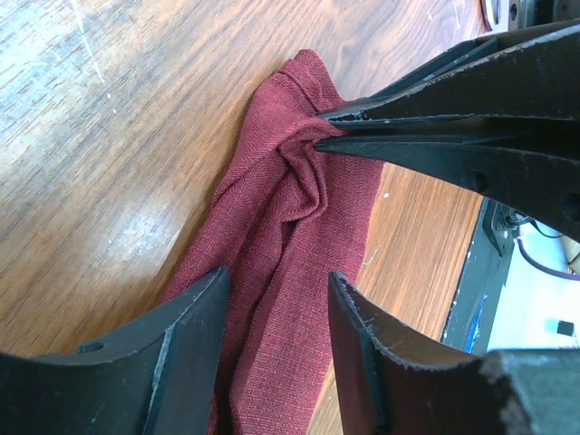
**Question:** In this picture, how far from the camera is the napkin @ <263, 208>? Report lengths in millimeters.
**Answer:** 164 millimeters from the camera.

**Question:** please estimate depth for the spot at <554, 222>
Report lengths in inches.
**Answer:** About 3.9 inches from the camera.

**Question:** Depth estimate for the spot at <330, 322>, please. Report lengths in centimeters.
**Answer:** Close to 13.0 centimeters.

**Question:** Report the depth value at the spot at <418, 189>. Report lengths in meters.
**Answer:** I'd estimate 0.287 meters.

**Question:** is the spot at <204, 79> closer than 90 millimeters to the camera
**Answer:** no

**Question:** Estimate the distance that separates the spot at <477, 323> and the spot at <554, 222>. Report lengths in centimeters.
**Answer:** 33.1 centimeters

